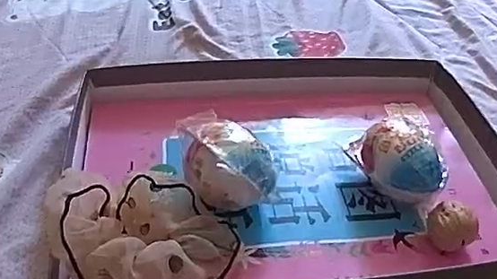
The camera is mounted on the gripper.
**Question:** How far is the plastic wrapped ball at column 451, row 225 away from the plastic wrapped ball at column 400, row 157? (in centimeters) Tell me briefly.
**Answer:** Roughly 5 centimeters in a straight line.

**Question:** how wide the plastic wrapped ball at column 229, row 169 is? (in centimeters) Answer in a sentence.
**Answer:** I'd say 5 centimeters.

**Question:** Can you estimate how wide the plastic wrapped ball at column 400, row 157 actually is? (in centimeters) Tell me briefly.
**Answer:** Close to 5 centimeters.

